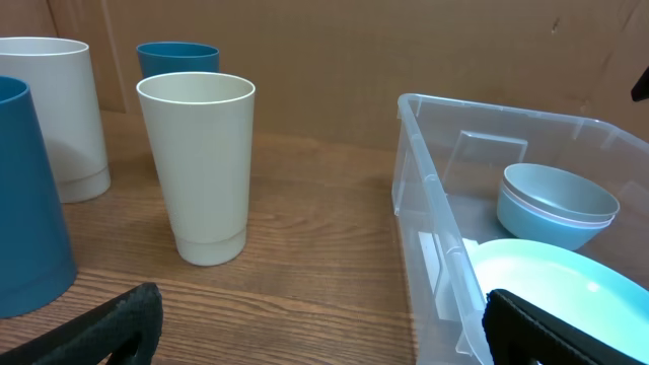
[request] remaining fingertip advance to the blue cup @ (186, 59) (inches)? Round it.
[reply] 12 in
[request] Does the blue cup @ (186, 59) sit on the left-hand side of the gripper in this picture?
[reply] Yes
